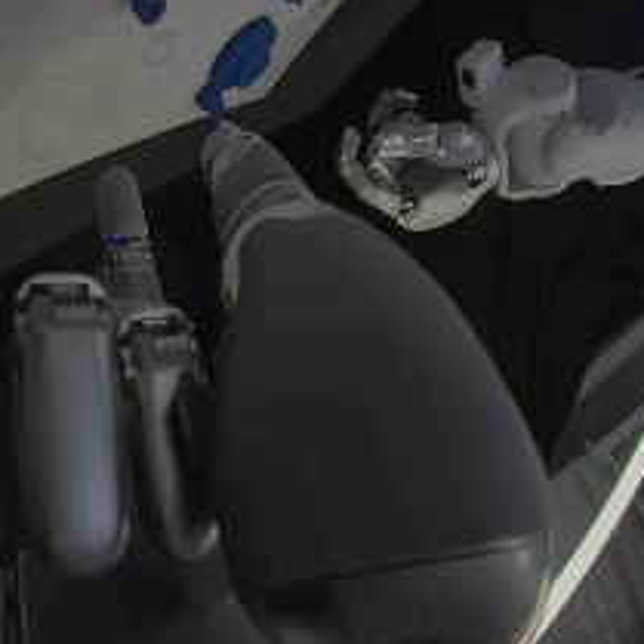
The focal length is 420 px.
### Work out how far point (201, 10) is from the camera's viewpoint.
Approximately 19.7cm.

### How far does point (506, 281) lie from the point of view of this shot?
Approximately 110.1cm.

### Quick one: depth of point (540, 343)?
Approximately 120.0cm.

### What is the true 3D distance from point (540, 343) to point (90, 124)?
Approximately 128.5cm.

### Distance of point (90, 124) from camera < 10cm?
No.

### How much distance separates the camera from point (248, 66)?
Approximately 28.5cm.

